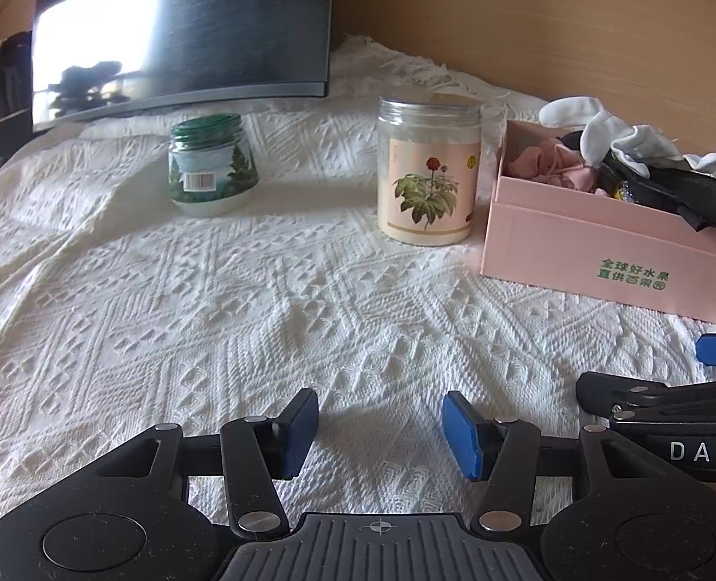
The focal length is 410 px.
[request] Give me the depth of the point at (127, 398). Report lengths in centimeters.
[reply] about 16.6 cm
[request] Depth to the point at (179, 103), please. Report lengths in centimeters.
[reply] about 45.6 cm
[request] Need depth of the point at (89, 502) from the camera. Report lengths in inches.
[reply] about 2.2 in
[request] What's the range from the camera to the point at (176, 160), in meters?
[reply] about 0.301 m
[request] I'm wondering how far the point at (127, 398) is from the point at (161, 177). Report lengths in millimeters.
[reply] about 250 mm
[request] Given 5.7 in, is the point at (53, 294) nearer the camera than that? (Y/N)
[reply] N
